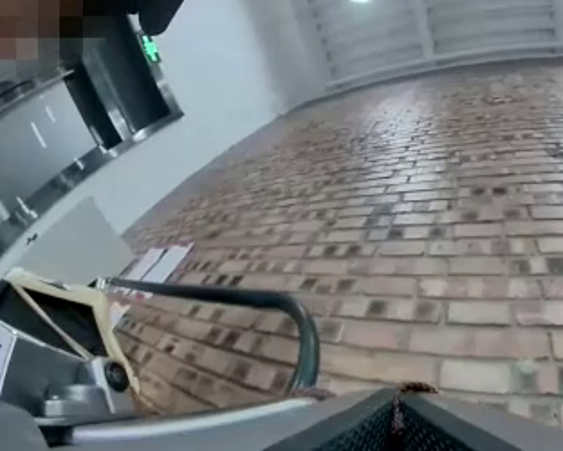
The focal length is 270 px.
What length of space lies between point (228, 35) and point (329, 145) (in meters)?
2.696

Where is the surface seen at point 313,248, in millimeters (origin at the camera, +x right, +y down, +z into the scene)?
(88, 65, 797)

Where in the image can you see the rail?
[304,320]

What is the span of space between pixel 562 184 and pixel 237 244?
3.588ft

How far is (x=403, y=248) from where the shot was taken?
1.984 ft

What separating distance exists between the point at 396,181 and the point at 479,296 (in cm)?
57.9

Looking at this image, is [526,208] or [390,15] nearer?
[526,208]

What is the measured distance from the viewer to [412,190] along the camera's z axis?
0.795 meters

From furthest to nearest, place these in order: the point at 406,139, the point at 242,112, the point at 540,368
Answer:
the point at 242,112
the point at 406,139
the point at 540,368

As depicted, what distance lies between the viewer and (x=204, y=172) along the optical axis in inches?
105.29

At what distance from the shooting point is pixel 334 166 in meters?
1.262

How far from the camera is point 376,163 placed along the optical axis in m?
1.099

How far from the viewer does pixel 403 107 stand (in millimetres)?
1765

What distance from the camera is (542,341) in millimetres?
262

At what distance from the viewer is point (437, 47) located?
3177mm

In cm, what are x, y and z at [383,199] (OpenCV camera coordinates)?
(31.6, -8.9, 83.1)

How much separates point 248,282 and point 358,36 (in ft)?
14.253

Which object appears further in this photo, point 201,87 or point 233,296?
point 201,87
